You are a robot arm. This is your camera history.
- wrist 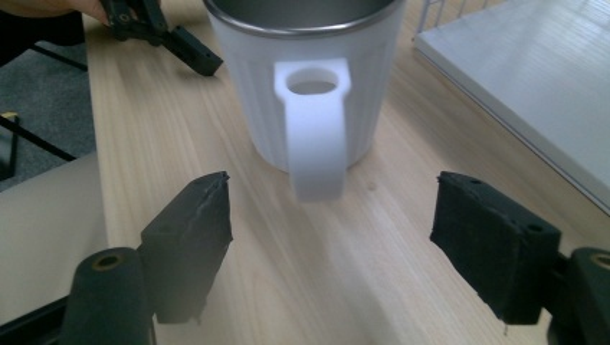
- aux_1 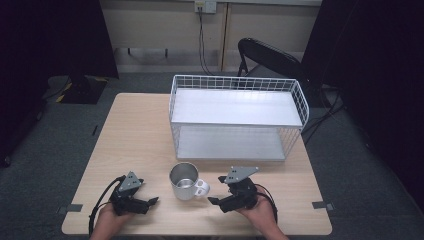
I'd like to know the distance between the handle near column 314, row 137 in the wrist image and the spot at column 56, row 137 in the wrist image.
~164.0 cm
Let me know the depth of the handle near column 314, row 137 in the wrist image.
~10.1 cm
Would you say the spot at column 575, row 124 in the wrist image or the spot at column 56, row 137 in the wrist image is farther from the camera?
the spot at column 56, row 137 in the wrist image
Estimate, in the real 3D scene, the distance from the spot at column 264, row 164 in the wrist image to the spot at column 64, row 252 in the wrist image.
~20.1 cm
